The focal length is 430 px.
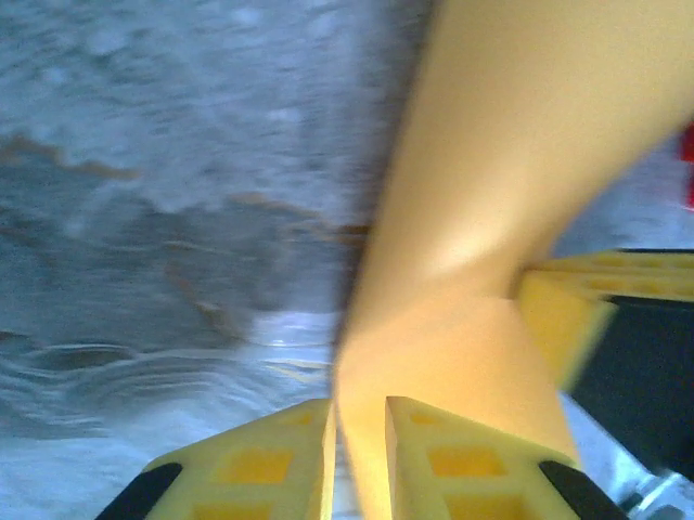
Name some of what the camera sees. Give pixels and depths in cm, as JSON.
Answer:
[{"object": "paper", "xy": [510, 173], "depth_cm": 12.1}]

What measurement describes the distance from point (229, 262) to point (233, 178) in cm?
1.8

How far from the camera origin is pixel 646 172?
187 mm

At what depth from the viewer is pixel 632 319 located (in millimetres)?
116

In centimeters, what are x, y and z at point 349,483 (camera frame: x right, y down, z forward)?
(-0.1, 7.8, 14.7)

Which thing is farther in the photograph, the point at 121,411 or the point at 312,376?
the point at 312,376

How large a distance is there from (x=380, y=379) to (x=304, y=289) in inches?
1.65

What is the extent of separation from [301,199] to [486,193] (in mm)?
55

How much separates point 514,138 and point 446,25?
0.119ft

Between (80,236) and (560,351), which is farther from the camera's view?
(560,351)

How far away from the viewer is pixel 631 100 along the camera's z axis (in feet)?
0.487

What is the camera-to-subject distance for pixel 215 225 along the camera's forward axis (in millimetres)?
85

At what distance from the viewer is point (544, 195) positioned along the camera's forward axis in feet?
0.450

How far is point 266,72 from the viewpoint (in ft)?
0.259

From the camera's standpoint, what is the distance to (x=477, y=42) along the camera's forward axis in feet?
0.331

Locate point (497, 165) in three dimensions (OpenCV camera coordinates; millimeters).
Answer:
(40, -26, 117)

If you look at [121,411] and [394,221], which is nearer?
[121,411]

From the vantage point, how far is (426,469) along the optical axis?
0.061 meters
